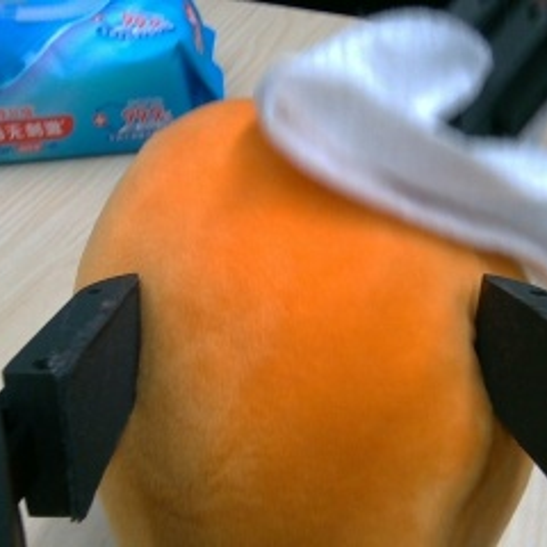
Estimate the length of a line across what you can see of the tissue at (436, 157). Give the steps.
Physical size ≈ 3.7 cm
Endpoints: (408, 219), (487, 47)
Size in pixels = √((487 - 408)² + (219 - 47)²) = 189 px
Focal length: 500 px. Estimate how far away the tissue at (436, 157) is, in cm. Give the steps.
Depth = focal length × physical size / size in pixels = 500 × 3.7 / 189 = 9.8 cm
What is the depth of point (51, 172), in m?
0.27
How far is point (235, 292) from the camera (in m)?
0.08
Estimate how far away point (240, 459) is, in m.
0.08
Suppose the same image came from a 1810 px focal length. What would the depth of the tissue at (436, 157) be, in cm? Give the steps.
Depth = focal length × physical size / size in pixels = 1810 × 3.7 / 189 = 35.4 cm
